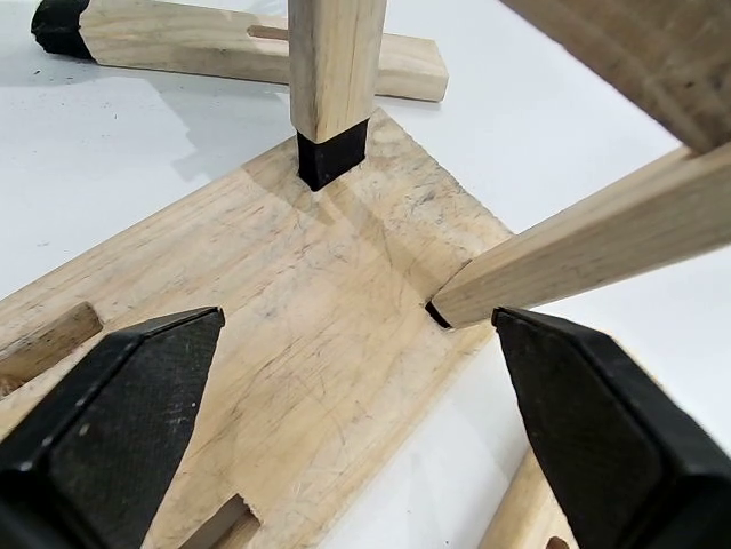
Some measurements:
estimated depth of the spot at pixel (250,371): 12.8 cm.
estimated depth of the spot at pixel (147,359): 6.8 cm.
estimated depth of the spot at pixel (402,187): 17.4 cm.
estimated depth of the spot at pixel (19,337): 12.0 cm.
